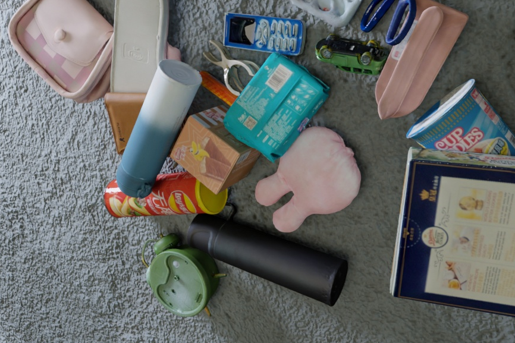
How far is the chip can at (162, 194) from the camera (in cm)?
88.8
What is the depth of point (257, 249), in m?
0.788
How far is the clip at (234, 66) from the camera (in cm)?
79.1
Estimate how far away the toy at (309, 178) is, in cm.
76.4
